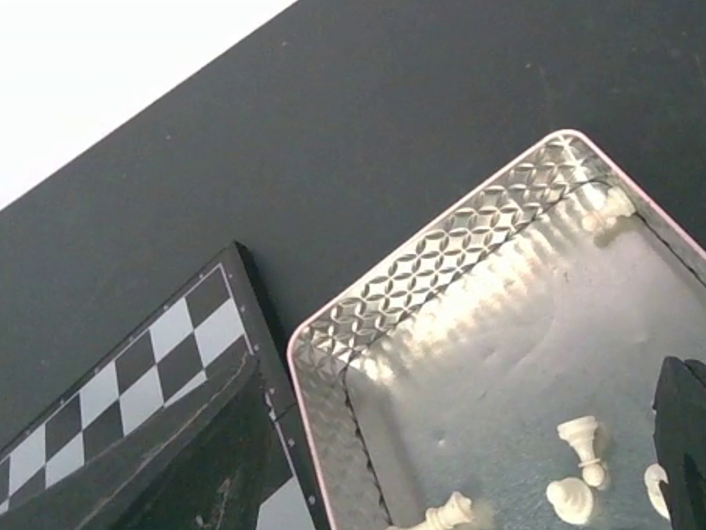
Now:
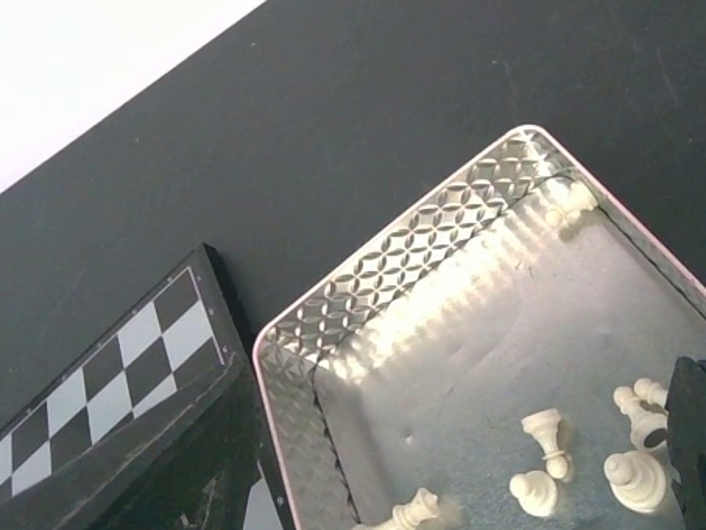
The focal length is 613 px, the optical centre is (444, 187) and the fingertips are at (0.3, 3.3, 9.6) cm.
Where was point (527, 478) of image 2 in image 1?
[564, 485]
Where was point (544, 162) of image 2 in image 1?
[581, 167]
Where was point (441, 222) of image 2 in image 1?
[476, 225]
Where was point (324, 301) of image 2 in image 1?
[358, 302]
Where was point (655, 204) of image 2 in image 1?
[695, 212]
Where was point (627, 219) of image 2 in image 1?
[668, 225]
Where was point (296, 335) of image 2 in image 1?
[329, 335]
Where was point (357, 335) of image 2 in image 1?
[388, 337]
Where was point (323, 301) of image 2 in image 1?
[357, 302]
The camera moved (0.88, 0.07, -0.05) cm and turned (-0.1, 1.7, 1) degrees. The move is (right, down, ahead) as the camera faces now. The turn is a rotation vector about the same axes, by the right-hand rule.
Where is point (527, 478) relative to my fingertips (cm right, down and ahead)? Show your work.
Match in image 1: (564, 485)
Lens distortion: small
Without the rotation = (564, 485) rotated by (0.1, -1.7, -1) degrees = (550, 480)
Shift in x = 550 − 527 = 23 px
Pixels from centre = 550 − 444 = 106 px
Depth = (focal length × move right − pixels from centre × move ahead) ÷ shift = (613 × 0.88 − 106 × (-0.05)) ÷ 23 = (539.44 − (-5.3)) ÷ 23 = 544.74 ÷ 23 = 23.7 cm
Right of the camera ≈ 3.3 cm
Down from the camera ≈ 11.4 cm
Offset = (right, down, depth) − fingertips = (3.3, 11.4, 23.7) − (0.3, 3.3, 9.6) = (3.0, 8.1, 14.1) cm
Would the fingertips close on that exact spot? no
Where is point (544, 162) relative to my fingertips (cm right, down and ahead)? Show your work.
Match in image 1: (581, 167)
Lens distortion: small
Without the rotation = (581, 167) rotated by (0.1, -1.7, -1) degrees = (562, 164)
Shift in x = 562 − 544 = 18 px
Pixels from centre = 562 − 444 = 118 px
Depth = (focal length × move right − pixels from centre × move ahead) ÷ shift = (613 × 0.88 − 118 × (-0.05)) ÷ 18 = (539.44 − (-5.9)) ÷ 18 = 545.34 ÷ 18 = 30.3 cm
Right of the camera = (x − centre x) × depth ÷ focal length = (544 − 444) × 30.3 ÷ 613 = 4.9 cm
Down from the camera = (y − centre y) × depth ÷ focal length = (162 − 187) × 30.3 ÷ 613 = -1.2 cm
Offset = (right, down, depth) − fingertips = (4.9, -1.2, 30.3) − (0.3, 3.3, 9.6) = (4.6, -4.5, 20.7) cm
Would the fingertips close on that exact spot? no
